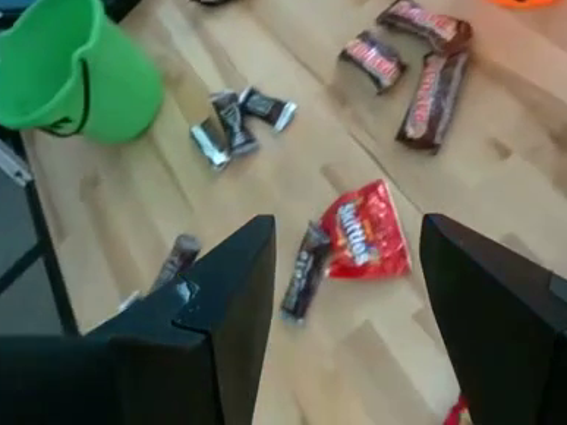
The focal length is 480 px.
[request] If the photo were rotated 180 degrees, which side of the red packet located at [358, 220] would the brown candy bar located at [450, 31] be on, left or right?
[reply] left
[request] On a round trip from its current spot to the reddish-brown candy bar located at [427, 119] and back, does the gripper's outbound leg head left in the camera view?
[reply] no
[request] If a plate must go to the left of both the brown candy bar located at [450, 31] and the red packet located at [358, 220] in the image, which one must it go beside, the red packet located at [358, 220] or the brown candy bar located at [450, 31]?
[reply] the red packet
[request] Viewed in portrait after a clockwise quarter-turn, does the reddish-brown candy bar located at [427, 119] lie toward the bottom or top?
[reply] bottom
